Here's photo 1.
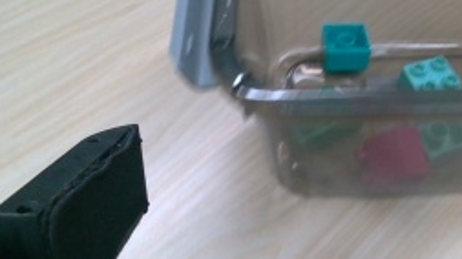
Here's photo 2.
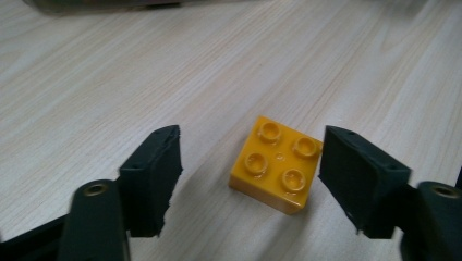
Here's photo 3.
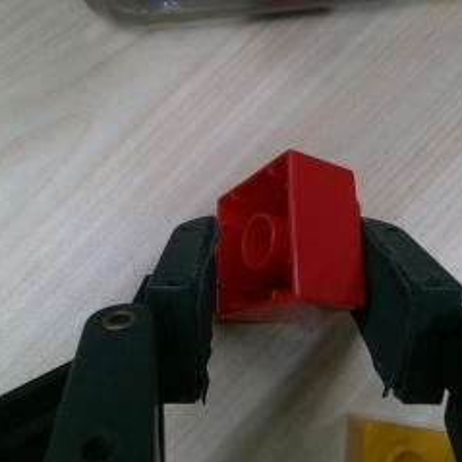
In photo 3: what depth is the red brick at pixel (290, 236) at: The scene depth at the red brick at pixel (290, 236) is 7.9 centimetres.
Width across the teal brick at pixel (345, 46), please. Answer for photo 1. The estimated width of the teal brick at pixel (345, 46) is 3.6 centimetres.
